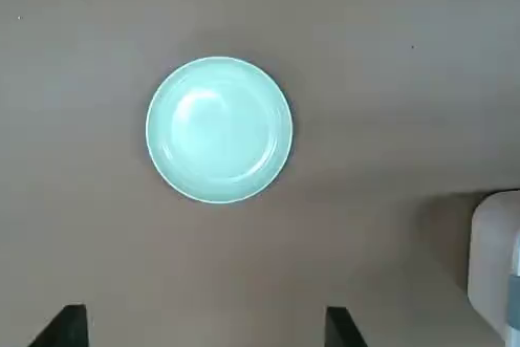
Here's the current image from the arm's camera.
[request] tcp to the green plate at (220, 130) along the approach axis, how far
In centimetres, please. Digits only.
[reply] 42.3
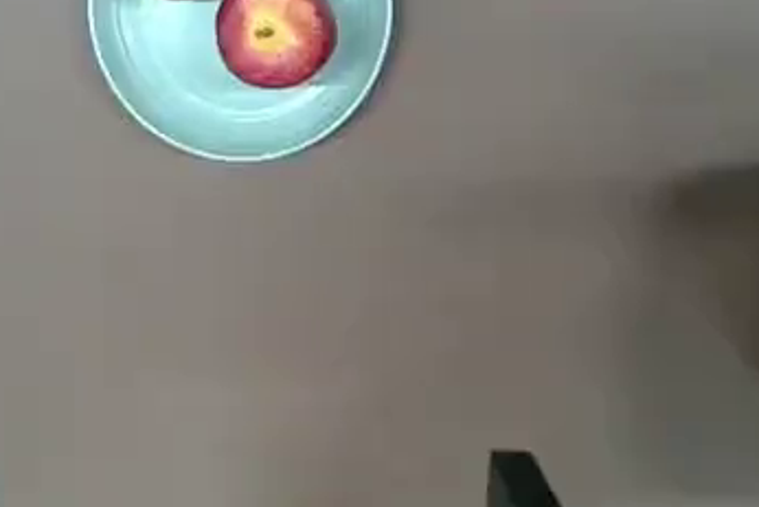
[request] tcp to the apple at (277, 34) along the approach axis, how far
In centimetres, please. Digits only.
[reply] 37.4
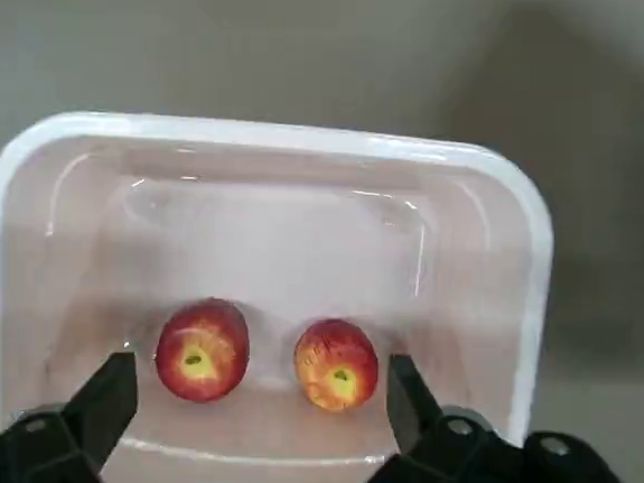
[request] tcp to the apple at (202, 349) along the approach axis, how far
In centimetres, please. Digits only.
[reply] 15.8
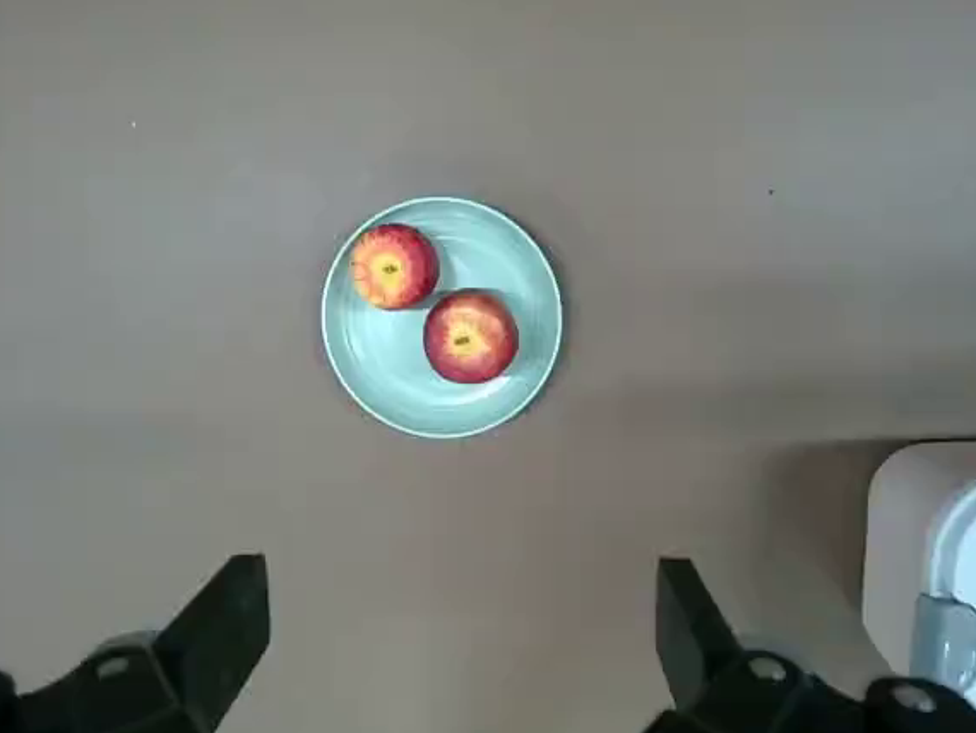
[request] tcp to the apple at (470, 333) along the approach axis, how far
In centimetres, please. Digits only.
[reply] 35.7
